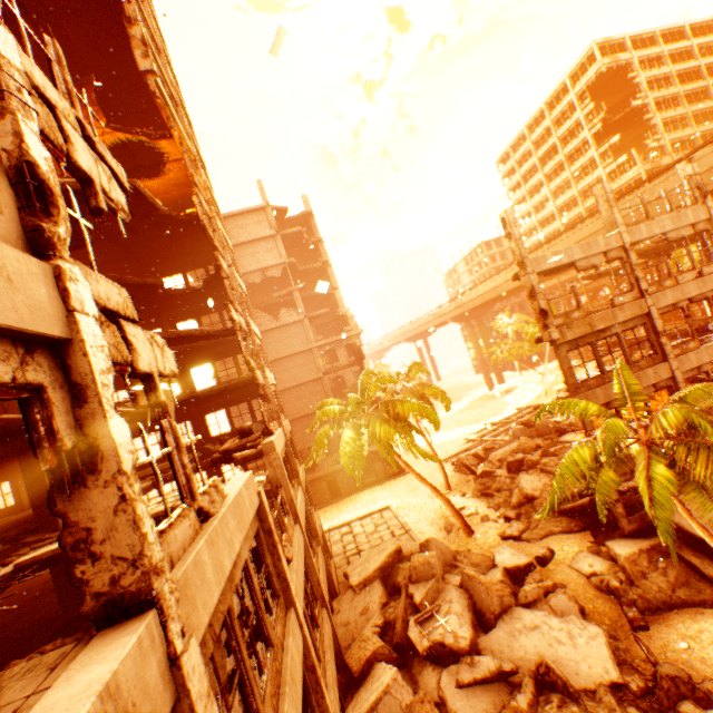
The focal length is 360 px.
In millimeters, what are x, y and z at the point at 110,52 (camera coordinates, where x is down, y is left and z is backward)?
(-12960, 10487, -15219)

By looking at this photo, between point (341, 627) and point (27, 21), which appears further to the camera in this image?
point (341, 627)

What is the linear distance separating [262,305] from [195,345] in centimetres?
1849

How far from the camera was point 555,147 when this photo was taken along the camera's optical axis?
5972 cm

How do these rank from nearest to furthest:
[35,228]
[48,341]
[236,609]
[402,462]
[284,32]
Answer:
1. [48,341]
2. [35,228]
3. [284,32]
4. [236,609]
5. [402,462]

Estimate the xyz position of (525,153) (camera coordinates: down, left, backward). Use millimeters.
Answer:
(-36126, -29989, -63344)

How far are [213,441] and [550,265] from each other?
809 inches

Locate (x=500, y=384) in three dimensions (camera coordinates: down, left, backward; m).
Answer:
(6.17, -31.31, -77.38)

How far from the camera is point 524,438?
29219 mm

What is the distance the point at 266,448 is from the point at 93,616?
10163 millimetres

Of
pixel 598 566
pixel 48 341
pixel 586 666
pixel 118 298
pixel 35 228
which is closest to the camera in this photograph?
pixel 48 341

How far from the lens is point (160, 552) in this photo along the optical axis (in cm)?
318

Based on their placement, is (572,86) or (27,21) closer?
(27,21)

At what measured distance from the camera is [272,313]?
43.2 metres

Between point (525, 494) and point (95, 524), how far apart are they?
2253 cm

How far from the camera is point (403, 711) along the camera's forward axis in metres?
9.34

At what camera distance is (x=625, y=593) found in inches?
522

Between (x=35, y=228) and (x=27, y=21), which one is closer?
(x=35, y=228)

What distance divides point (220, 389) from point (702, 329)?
2653 cm

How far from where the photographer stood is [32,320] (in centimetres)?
259

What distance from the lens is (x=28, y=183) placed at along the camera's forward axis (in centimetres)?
308

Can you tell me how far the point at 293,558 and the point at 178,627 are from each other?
7551 mm

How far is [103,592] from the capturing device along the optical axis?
113 inches
